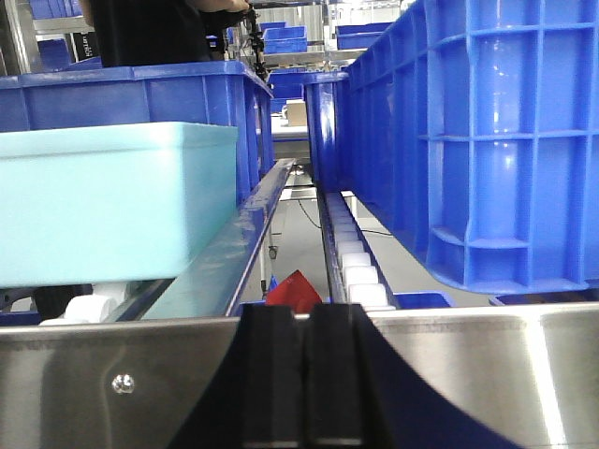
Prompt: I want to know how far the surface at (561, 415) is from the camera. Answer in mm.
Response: ~186 millimetres

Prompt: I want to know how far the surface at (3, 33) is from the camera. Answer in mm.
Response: ~966 millimetres

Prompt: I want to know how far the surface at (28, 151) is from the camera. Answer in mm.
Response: ~296 millimetres

